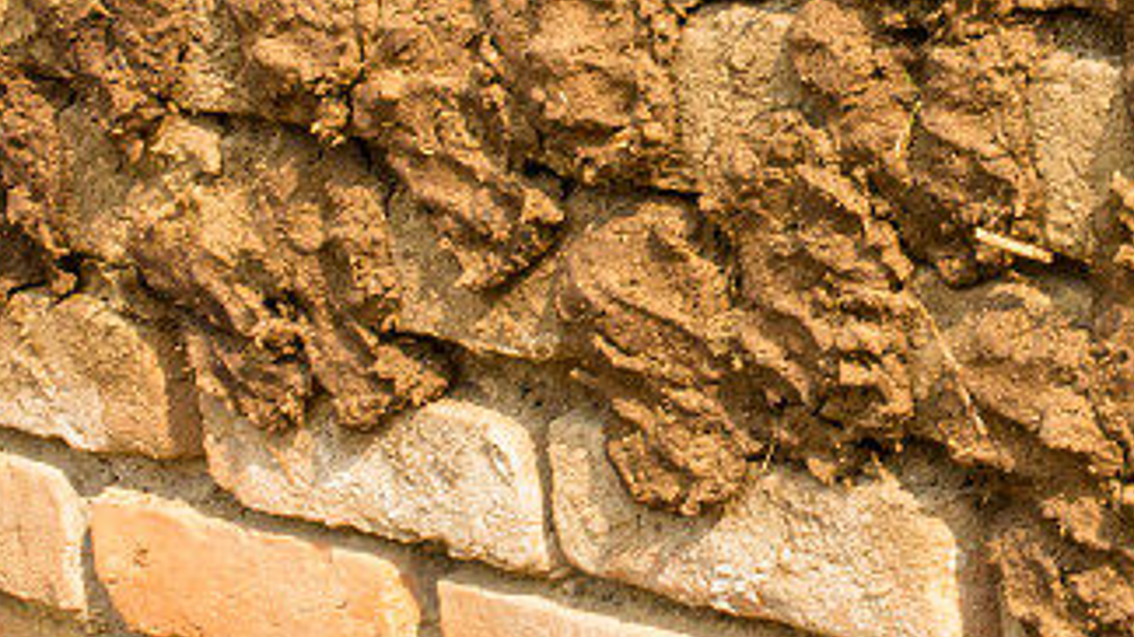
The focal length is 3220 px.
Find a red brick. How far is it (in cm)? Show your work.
Position in the image: (789, 554)
Endpoints: (554, 502), (995, 603)
Apparent span = √((995 - 554)² + (603 - 502)²) = 452 px
Physical span ≈ 22.5 cm
Depth = focal length × physical span / apparent span = 3220 × 22.5 / 452 = 160.3 cm
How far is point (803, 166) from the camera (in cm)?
153.2
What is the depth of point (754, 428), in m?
1.60
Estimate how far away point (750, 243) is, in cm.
156.5
